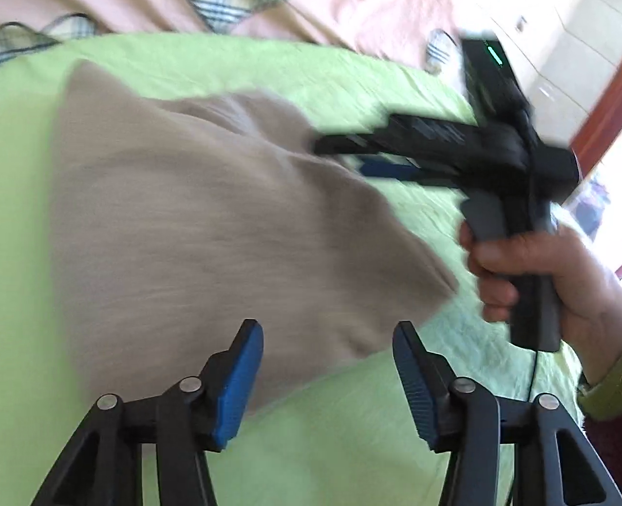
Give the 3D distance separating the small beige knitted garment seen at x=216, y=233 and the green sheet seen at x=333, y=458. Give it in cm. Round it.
15 cm
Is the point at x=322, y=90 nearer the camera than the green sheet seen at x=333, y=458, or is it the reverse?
the green sheet seen at x=333, y=458
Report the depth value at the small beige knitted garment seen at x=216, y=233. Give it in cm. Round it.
18 cm
